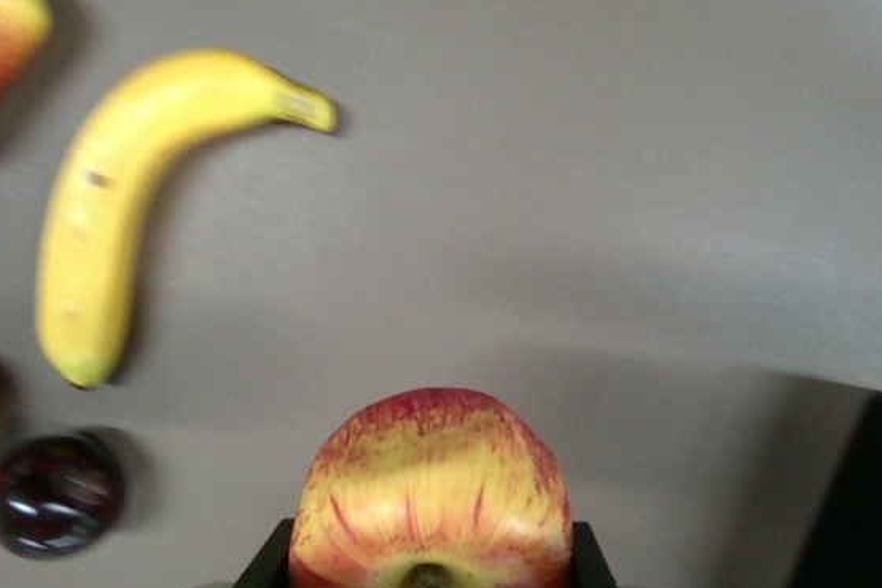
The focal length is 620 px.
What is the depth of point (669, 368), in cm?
35.0
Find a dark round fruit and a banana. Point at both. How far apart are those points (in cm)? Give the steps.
Dark round fruit: at (59, 493), depth ~ 29.3 cm
Banana: at (120, 203), depth ~ 28.5 cm
Difference across the image ~ 14.1 cm
Depth difference = 29.3 - 28.5 = 0.8 cm
Straight-line distance = sqrt(difference across the image**2 + depth difference**2) = sqrt(14.1**2 + 0.8**2) = 14.1 cm
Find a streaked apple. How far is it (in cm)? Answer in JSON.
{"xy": [432, 544], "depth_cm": 12.3}
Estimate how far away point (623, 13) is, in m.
0.318
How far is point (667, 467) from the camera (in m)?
0.360
